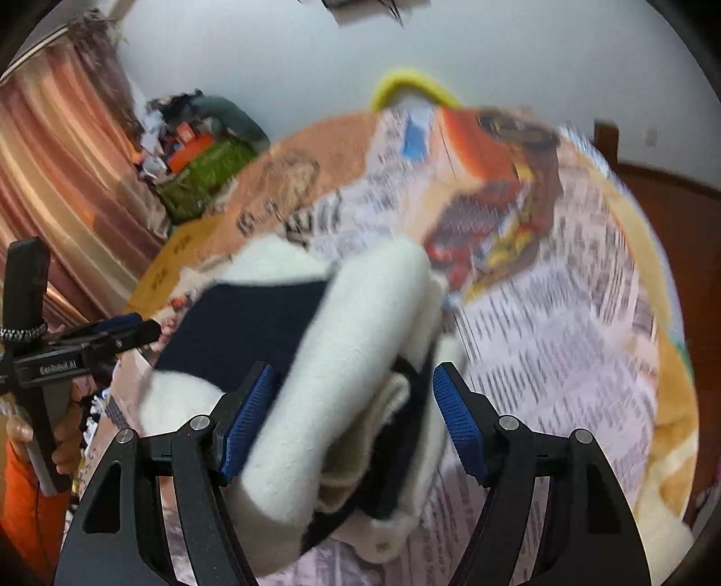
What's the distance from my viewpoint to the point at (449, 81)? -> around 88.7 cm
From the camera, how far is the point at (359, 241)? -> around 28.4 cm
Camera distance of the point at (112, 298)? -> around 119.7 cm
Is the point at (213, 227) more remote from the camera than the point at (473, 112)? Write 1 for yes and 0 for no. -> 1
